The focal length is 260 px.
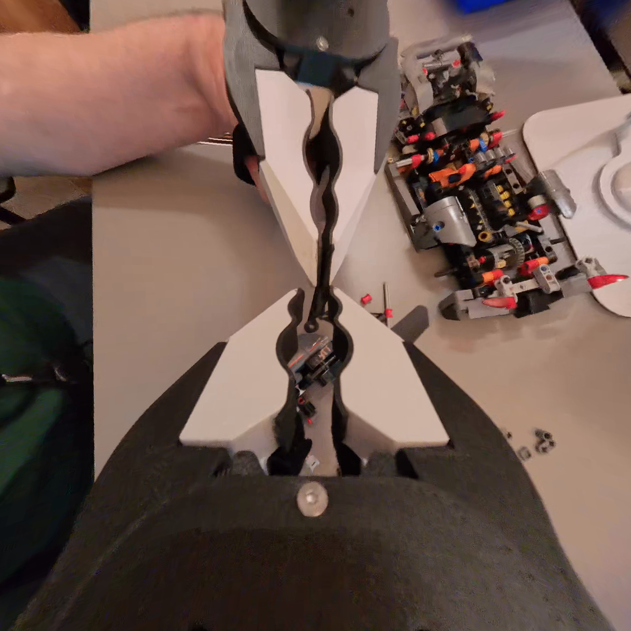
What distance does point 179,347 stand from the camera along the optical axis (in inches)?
9.60

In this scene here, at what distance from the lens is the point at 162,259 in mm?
264

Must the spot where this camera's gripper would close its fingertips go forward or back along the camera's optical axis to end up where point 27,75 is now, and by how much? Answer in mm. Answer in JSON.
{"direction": "forward", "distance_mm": 57}

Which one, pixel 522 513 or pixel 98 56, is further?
pixel 98 56

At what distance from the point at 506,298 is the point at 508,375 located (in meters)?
0.081

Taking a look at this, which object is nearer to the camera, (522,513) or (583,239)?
(522,513)

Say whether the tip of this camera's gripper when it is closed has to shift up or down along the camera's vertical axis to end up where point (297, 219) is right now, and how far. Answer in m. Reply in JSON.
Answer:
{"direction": "up", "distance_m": 0.032}

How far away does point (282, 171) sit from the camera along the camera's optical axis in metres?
0.125

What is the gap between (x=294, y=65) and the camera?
0.413ft

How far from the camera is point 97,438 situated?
0.229 m

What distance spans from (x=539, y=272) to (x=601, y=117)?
0.217m

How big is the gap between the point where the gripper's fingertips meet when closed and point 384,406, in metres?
0.092

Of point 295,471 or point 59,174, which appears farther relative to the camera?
point 59,174

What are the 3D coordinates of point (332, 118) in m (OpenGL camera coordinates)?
(0.008, 0.098, -0.132)

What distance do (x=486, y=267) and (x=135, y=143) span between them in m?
0.352

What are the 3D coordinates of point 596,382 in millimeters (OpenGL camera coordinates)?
(238, -57, -224)

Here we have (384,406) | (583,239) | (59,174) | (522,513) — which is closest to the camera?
(522,513)

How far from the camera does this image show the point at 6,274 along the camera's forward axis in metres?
0.307

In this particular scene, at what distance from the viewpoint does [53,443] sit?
0.747 feet

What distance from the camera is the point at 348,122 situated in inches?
5.28

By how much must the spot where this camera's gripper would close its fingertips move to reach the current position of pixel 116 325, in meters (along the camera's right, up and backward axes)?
(-0.189, -0.025, -0.098)

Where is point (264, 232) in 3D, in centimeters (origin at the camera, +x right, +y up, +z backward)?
(-5.2, 8.4, -26.7)

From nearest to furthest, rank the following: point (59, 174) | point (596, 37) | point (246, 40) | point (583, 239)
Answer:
1. point (246, 40)
2. point (583, 239)
3. point (59, 174)
4. point (596, 37)

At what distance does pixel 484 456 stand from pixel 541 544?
16 millimetres

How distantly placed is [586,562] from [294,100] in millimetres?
363

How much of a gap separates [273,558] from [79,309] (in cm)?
38.7

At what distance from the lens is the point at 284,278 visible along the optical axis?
0.255 m
